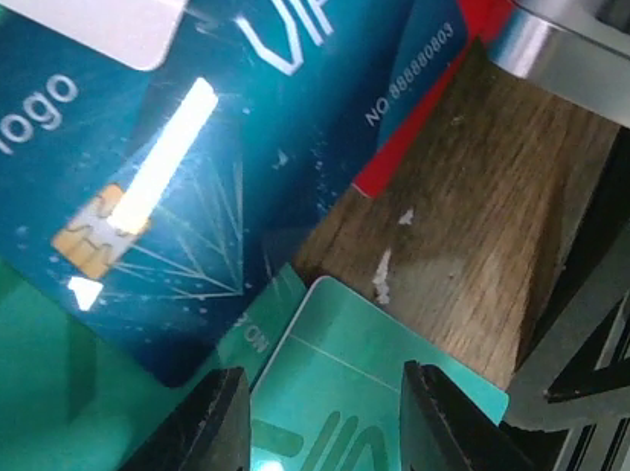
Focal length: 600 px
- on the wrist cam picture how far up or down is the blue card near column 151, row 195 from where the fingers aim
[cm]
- Up 3.6 cm
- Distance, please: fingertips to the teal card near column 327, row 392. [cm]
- Around 1.8 cm
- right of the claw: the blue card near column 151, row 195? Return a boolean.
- False
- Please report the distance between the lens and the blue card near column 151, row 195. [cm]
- Around 8.1 cm
